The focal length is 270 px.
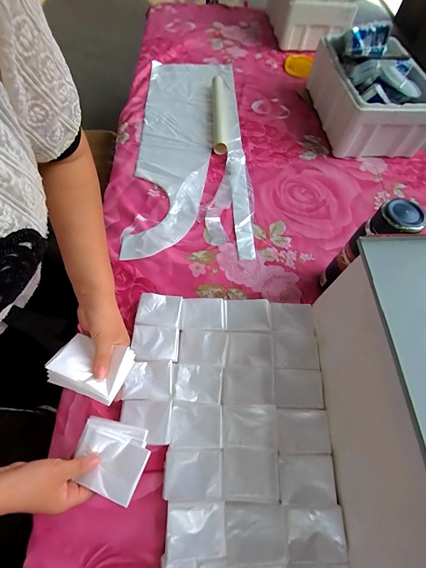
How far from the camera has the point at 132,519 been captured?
40.7 cm

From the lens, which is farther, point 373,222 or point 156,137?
point 156,137

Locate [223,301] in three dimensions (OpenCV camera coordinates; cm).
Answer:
(2.2, 3.6, 55.9)

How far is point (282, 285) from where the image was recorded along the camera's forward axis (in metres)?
0.613

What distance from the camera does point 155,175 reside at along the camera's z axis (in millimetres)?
740

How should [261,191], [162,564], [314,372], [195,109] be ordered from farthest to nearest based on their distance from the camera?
[195,109], [261,191], [314,372], [162,564]

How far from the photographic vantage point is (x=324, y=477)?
42.0 cm

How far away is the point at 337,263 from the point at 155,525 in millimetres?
533

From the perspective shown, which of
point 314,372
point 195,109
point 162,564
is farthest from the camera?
point 195,109

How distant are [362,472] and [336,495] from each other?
0.058m

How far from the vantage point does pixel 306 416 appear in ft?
1.488

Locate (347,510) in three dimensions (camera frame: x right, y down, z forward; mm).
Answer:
(196, 330, 394)

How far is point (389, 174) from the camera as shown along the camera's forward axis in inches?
28.90

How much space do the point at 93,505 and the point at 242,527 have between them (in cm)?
22.7

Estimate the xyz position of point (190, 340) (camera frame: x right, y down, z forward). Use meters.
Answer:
(-0.043, 0.108, 0.520)

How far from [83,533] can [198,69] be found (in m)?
1.230

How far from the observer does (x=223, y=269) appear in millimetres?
626

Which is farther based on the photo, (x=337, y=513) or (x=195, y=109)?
(x=195, y=109)

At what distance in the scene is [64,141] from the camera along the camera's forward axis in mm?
292

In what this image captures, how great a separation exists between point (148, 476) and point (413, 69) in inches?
35.03

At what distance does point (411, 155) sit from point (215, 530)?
992 mm

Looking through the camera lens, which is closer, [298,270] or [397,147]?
[298,270]

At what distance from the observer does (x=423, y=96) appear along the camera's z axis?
0.549m
